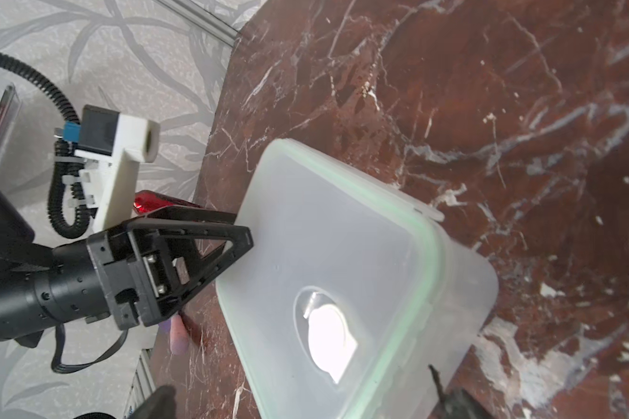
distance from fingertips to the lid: 3 inches
